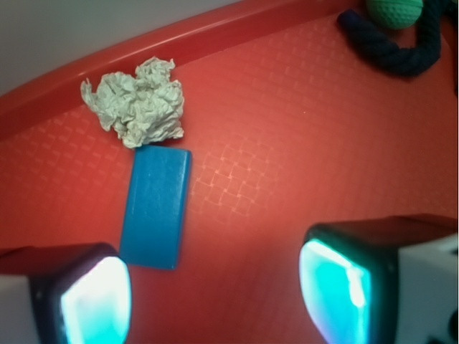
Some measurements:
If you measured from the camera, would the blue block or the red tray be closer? the blue block
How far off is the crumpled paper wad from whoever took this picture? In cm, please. ~11.5cm
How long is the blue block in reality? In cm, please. ~6.1cm
